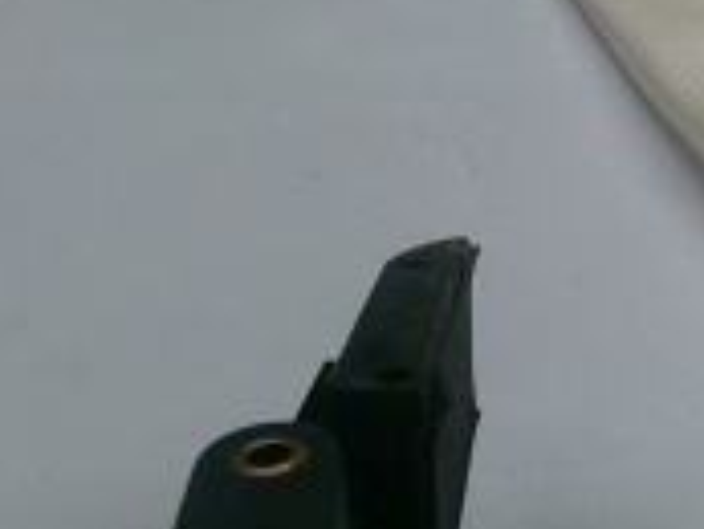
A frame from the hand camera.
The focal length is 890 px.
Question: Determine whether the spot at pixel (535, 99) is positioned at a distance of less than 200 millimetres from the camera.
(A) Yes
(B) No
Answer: B

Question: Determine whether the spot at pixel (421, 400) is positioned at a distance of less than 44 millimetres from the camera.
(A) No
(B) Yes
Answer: A

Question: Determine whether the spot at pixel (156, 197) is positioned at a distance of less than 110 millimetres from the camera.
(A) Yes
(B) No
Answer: B

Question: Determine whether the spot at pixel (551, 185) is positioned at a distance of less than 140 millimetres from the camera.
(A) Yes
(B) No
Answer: B

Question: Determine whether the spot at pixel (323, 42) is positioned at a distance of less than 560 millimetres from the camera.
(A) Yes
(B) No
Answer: A

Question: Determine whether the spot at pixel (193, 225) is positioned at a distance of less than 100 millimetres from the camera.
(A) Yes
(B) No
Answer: B

